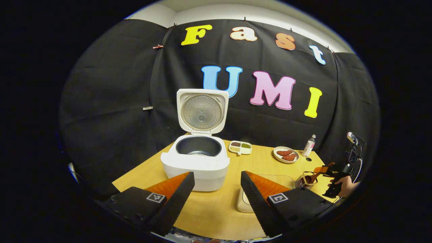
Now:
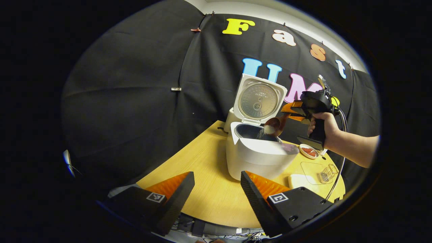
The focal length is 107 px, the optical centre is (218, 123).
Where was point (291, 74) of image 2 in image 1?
[254, 72]
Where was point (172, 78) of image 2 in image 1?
[143, 99]
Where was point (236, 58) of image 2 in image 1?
[196, 69]
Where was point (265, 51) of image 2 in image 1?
[223, 54]
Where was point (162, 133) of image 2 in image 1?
[144, 148]
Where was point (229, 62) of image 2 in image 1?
[190, 73]
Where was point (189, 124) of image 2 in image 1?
[165, 138]
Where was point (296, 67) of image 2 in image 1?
[260, 64]
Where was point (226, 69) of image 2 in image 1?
[187, 82]
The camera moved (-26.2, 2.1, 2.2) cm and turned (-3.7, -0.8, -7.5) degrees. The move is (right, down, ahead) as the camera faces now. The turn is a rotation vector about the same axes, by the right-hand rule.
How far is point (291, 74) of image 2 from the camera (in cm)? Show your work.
In image 1: (254, 72)
Lens distortion: too large to triangulate
Estimated depth ≈ 64.7 cm
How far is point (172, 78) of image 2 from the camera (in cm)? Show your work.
In image 1: (143, 99)
Lens distortion: too large to triangulate
Estimated depth ≈ 75.1 cm
